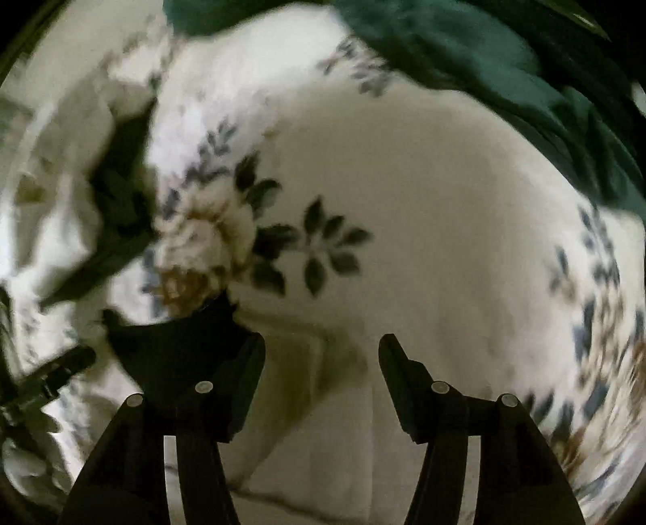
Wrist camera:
Query: So which is further, the spot at (212, 157) or the spot at (288, 223)? Tell me briefly.
Result: Looks like the spot at (212, 157).
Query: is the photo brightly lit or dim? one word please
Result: dim
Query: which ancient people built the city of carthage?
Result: the phoenicians
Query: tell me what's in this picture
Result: black gripper jaws are held over rumpled pale fabric with a flower and leaf print, with a dark green cloth along the top.
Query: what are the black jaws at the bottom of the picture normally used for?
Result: they're used for gripping and picking things up.
Query: How far does the camera sit from the spot at (305, 214) in centimetres? Tell me briefly.
Result: Estimated at 17.0 centimetres.
Query: Find the depth of the floral sheet at (403, 210). Report lengths in centimetres. Tell me briefly.
Result: 15.6 centimetres from the camera.
